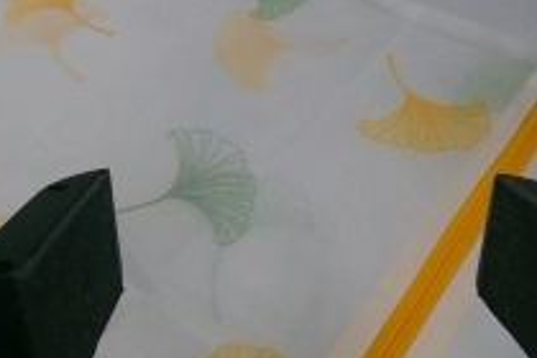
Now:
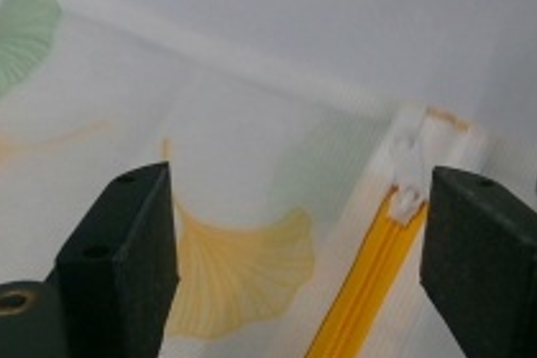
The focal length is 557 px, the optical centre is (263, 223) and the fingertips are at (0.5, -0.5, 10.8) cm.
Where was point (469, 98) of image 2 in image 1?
out of view
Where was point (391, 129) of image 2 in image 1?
out of view
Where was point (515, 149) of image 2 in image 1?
out of view
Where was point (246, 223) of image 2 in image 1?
[447, 102]
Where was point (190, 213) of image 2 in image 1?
[410, 92]
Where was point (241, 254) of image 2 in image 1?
[444, 116]
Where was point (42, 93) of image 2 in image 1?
[304, 19]
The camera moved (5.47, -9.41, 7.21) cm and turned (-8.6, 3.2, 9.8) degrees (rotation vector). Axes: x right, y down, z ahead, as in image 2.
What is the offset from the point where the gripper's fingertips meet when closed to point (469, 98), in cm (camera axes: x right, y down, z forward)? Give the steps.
In image 1: out of view, so can't triangulate
Depth by eye ≈ 16.6 cm
Right of the camera = (x − centre x) × depth / focal length = (469 − 263) × 16.6 / 557 = 6.1 cm
Down from the camera = (y − centre y) × depth / focal length = (98 − 223) × 16.6 / 557 = -3.7 cm
Offset = (right, down, depth) − fingertips = (6.1, -3.7, 16.6) − (0.5, -0.5, 10.8) = (5.6, -3.2, 5.8) cm
Would the fingertips close on that exact spot? no
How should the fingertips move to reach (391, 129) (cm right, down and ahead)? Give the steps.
In image 1: out of view, so can't triangulate
Depth by eye ≈ 15.7 cm
Right of the camera = (x − centre x) × depth / focal length = (391 − 263) × 15.7 / 557 = 3.6 cm
Down from the camera = (y − centre y) × depth / focal length = (129 − 223) × 15.7 / 557 = -2.6 cm
Offset = (right, down, depth) − fingertips = (3.6, -2.6, 15.7) − (0.5, -0.5, 10.8) = (3.1, -2.1, 4.9) cm
Would the fingertips close on that exact spot? no
